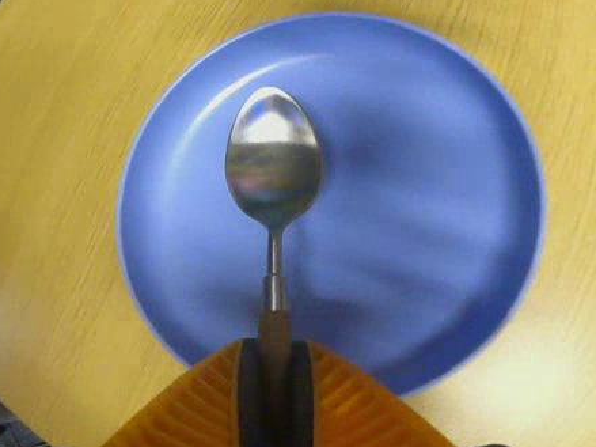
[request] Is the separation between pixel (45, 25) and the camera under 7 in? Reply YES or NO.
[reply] NO
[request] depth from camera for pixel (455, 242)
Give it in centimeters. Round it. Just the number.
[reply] 20
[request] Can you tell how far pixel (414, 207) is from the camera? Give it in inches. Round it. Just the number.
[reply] 8
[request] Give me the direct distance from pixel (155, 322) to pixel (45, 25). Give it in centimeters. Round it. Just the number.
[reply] 33
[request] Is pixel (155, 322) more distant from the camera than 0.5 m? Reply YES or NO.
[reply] NO
